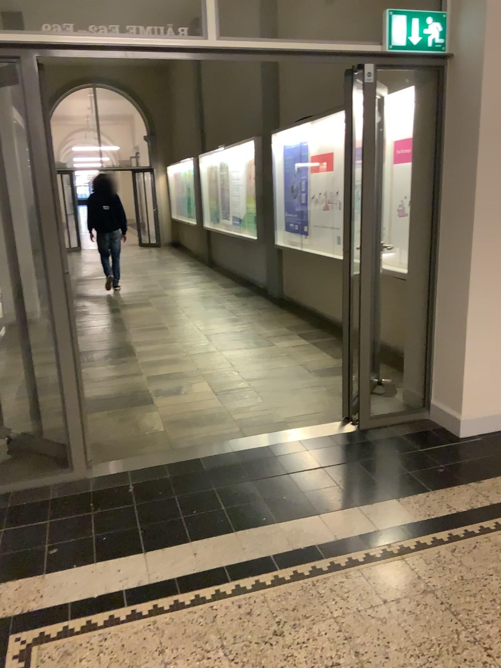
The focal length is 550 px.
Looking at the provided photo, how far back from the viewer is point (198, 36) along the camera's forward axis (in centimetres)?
266

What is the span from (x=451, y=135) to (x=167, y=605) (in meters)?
2.74

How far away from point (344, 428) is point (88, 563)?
5.79ft

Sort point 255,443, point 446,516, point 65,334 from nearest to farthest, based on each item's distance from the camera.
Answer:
point 446,516 → point 65,334 → point 255,443

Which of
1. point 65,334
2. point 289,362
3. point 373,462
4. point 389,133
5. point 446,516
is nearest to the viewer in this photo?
point 446,516

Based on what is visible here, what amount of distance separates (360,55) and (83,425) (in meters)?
2.78

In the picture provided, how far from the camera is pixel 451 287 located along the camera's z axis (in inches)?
126

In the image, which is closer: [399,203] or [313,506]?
[313,506]

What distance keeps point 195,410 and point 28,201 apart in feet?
5.97

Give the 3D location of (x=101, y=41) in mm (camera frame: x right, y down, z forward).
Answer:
(-685, -1321, 2570)

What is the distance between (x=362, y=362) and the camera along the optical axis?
339cm

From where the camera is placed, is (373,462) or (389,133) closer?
(373,462)

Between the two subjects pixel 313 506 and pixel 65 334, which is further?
pixel 65 334

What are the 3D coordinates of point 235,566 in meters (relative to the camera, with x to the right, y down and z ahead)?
(-0.06, 0.97, 2.24)

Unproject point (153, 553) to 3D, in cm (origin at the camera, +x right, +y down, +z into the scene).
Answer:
(-40, 96, 234)

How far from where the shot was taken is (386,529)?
244 cm

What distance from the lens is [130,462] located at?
3.14 m

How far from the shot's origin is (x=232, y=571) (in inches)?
87.0

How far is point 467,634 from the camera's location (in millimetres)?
1873

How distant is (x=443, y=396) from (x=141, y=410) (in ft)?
6.65

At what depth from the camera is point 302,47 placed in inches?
112

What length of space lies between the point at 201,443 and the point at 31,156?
6.02 feet

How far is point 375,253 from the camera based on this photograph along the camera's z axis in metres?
3.20
